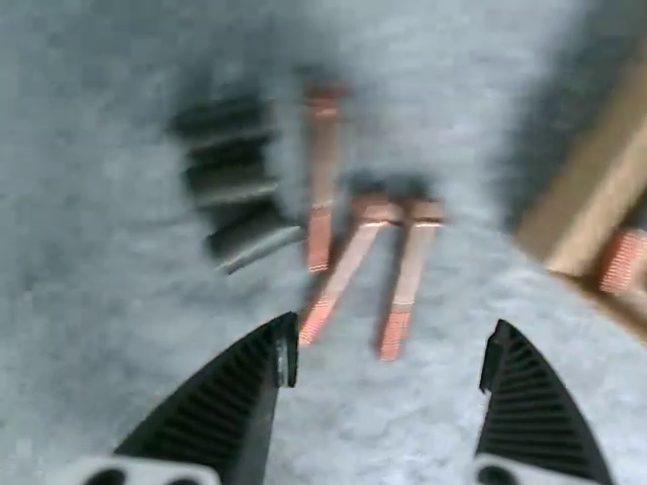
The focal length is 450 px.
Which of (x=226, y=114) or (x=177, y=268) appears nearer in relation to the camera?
(x=226, y=114)

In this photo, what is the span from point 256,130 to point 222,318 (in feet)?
0.269

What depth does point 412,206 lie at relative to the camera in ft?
0.570

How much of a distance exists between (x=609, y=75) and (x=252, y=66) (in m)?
0.135

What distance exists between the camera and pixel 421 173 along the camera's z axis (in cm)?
18.1

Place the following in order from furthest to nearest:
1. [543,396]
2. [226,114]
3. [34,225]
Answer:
[34,225]
[226,114]
[543,396]

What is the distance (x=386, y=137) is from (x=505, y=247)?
0.066 m

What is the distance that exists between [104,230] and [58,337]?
5.4 cm

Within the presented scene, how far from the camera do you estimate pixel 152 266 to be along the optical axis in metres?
0.190

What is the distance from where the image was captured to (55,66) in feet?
0.565

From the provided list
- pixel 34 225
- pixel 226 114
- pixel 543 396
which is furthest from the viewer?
pixel 34 225

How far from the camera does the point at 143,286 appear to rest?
7.56 inches

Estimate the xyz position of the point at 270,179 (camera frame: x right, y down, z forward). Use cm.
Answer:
(-2.4, -2.4, 16.8)

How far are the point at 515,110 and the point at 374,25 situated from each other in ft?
0.204

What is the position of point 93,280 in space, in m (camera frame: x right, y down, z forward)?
(-0.101, 0.016, 0.191)

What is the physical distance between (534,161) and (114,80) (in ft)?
0.539

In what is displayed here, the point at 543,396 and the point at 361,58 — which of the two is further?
the point at 361,58

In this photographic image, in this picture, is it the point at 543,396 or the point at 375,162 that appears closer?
the point at 543,396

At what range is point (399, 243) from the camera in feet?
0.616

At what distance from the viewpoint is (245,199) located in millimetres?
171

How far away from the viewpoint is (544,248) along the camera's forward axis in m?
0.159

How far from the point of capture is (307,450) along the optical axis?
0.692 ft

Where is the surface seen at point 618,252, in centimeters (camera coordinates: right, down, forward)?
(11.0, 0.3, 17.7)
